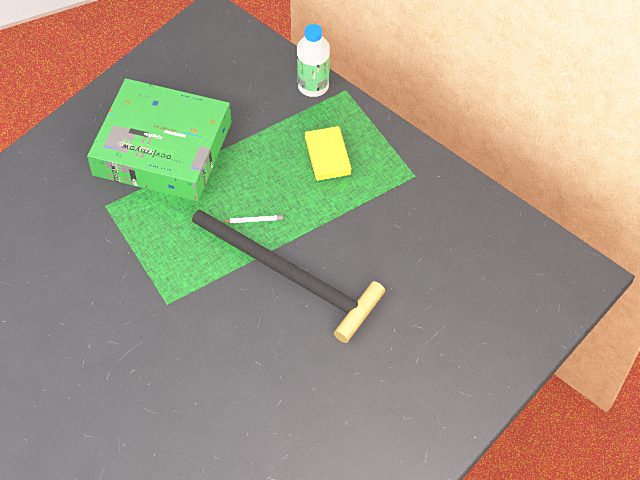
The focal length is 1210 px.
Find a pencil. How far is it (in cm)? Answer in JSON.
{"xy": [254, 219], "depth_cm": 203.7}
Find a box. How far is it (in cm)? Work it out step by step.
Location: (160, 139)
Opposite edges: (103, 124), (218, 153)
Apparent size = √((218 − 103)² + (153 − 124)²) = 119 px
Actual size ≈ 20.2 cm
Distance from the camera = focal length × actual size / apparent size = 1210 × 20.2 / 119 = 205.4 cm
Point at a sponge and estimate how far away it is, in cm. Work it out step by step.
Location: (328, 154)
Opposite edges: (310, 158), (345, 150)
Apparent size = √((345 − 310)² + (158 − 150)²) = 36 px
Actual size ≈ 6.3 cm
Distance from the camera = focal length × actual size / apparent size = 1210 × 6.3 / 36 = 211.8 cm
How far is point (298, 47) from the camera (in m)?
2.12
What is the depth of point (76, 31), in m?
3.49
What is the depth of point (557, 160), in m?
2.34
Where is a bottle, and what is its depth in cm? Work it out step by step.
Location: (313, 62)
Opposite edges: (297, 60), (328, 60)
Apparent size = 328 − 297 = 31 px
Actual size ≈ 5.4 cm
Distance from the camera = focal length × actual size / apparent size = 1210 × 5.4 / 31 = 210.8 cm
